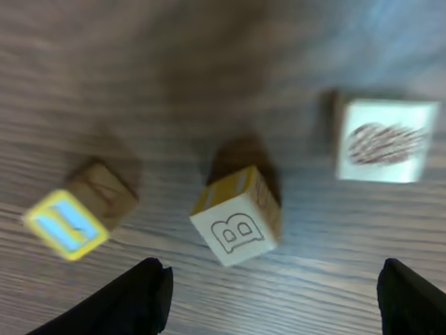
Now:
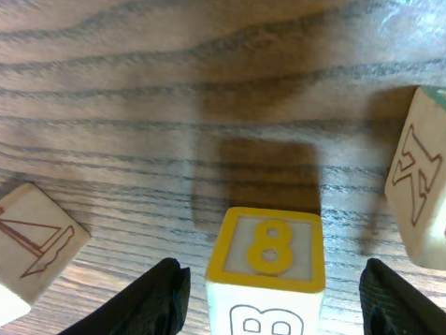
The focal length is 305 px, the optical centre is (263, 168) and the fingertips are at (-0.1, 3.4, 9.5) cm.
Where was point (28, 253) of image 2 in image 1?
[104, 202]
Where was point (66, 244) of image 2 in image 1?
[124, 203]
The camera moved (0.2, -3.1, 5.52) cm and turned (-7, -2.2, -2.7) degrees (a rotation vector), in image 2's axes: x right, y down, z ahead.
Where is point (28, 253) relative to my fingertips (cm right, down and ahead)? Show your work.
In image 1: (104, 202)
Lens distortion: small
Without the rotation = (104, 202) rotated by (7, 2.2, 2.7) degrees = (119, 157)
Shift in y = 157 - 253 = -96 px
Pixels from centre = 157 - 168 = -11 px
Depth = (focal length · move down - pixels from centre · move ahead) / shift = (305 · (-3.1) - (-11) · 5.52) / (-96) = (-945.5 - (-60.72)) / (-96) = -884.78 / (-96) = 9.2 cm
Right of the camera = (x - centre x) · depth / focal length = (28 - 263) · 9.2 / 305 = -7.1 cm
Down from the camera = (y - centre y) · depth / focal length = (253 - 168) · 9.2 / 305 = 2.6 cm
From the fingertips = (right, down, depth) - fingertips = (-7.1, 2.6, 9.2) - (-0.1, 3.4, 9.5) = (-7.0, -0.8, -0.3) cm
If I closed now, would that point be between the fingertips? no
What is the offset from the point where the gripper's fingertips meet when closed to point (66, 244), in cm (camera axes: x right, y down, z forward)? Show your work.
In image 1: (124, 203)
Lens distortion: small
Without the rotation = (124, 203) rotated by (7, 2.2, 2.7) degrees = (138, 159)
Shift in y = 159 - 244 = -85 px
Pixels from centre = 159 - 168 = -9 px
Depth = (focal length · move down - pixels from centre · move ahead) / shift = (305 · (-3.1) - (-9) · 5.52) / (-85) = (-945.5 - (-49.68)) / (-85) = -895.82 / (-85) = 10.5 cm
Right of the camera = (x - centre x) · depth / focal length = (66 - 263) · 10.5 / 305 = -6.8 cm
Down from the camera = (y - centre y) · depth / focal length = (244 - 168) · 10.5 / 305 = 2.6 cm
From the fingertips = (right, down, depth) - fingertips = (-6.8, 2.6, 10.5) - (-0.1, 3.4, 9.5) = (-6.7, -0.8, 1.0) cm
If I closed now, would that point be between the fingertips? no
